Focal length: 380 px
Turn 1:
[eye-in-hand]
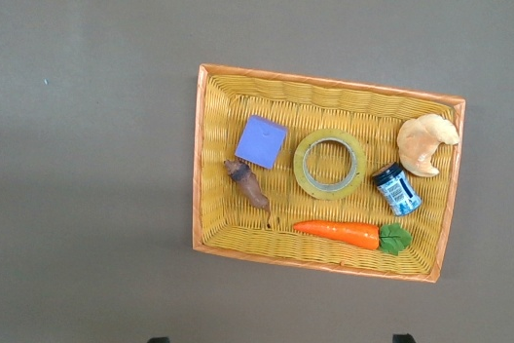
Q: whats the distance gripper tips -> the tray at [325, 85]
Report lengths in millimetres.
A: 444
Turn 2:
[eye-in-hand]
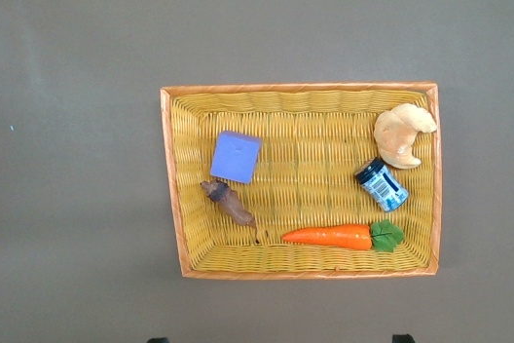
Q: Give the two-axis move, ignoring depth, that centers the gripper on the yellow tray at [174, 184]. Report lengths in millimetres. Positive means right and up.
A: [-178, 44]
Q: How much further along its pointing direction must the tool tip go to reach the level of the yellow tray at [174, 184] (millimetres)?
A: 389
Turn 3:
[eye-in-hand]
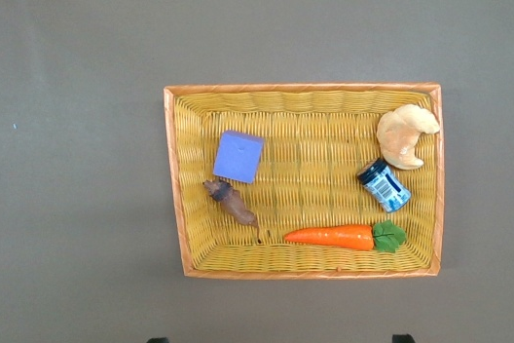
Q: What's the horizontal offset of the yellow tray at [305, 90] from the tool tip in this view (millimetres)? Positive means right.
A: 12
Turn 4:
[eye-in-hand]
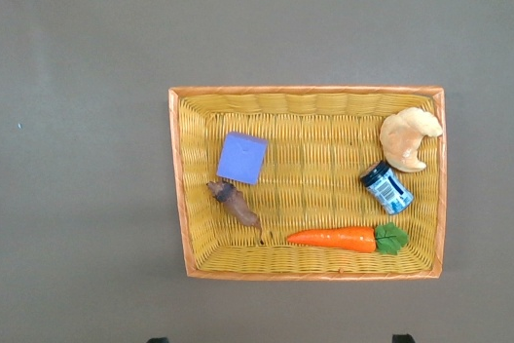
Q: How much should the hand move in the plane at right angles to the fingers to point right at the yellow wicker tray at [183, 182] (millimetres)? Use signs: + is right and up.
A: [-167, 46]
